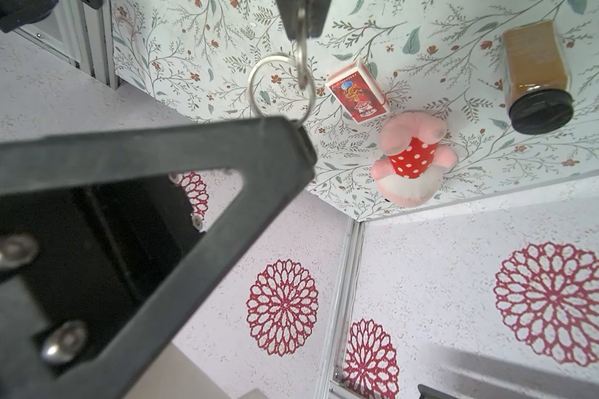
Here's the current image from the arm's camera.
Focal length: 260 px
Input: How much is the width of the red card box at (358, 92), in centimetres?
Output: 5.9 centimetres
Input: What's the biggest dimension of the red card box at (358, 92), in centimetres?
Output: 8.9 centimetres
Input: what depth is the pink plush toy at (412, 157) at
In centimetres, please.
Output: 38.9 centimetres
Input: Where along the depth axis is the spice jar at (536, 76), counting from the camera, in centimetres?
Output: 23.1 centimetres
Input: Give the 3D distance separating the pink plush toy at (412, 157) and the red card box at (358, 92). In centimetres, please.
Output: 12.2 centimetres
